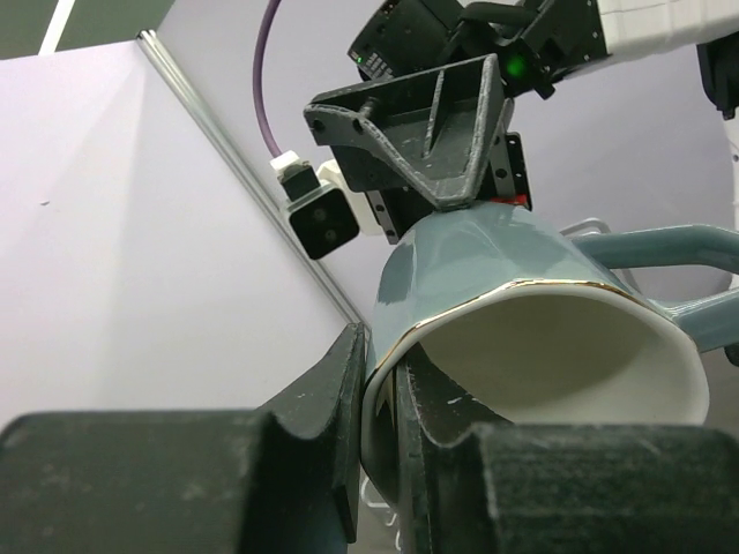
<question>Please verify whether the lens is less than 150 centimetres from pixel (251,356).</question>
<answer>yes</answer>
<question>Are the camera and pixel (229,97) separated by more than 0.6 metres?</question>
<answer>yes</answer>
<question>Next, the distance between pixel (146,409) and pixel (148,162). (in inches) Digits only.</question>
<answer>17.4</answer>
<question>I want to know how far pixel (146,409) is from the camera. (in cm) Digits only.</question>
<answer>71.7</answer>
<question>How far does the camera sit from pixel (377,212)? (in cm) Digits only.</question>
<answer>29.1</answer>
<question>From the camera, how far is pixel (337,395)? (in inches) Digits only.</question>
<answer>3.4</answer>
